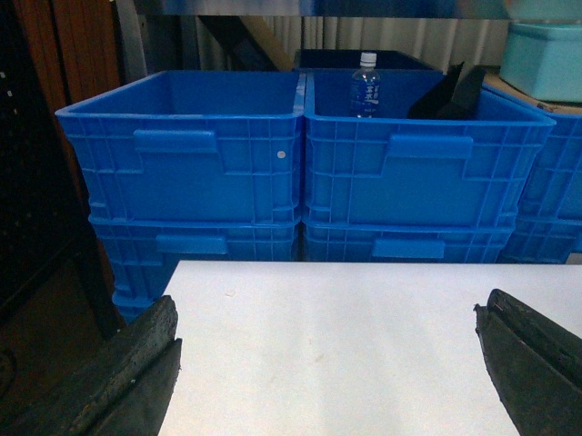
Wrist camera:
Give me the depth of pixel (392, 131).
The camera is separated from pixel (392, 131) by 453 millimeters.
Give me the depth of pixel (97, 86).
The camera is separated from pixel (97, 86) by 800 millimeters.
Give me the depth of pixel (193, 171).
The camera is separated from pixel (193, 171) by 480 millimeters.
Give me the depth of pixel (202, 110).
The camera is separated from pixel (202, 110) by 830 millimeters.
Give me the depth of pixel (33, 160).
The camera is separated from pixel (33, 160) by 776 millimeters.
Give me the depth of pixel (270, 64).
The camera is separated from pixel (270, 64) by 1240 millimeters.
